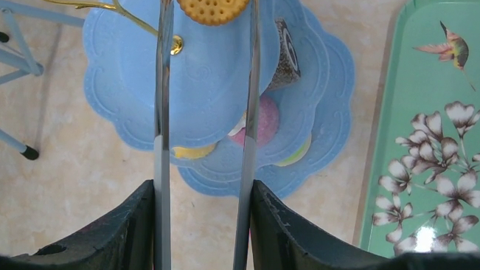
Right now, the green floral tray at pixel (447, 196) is 12.2in from the gripper tips.
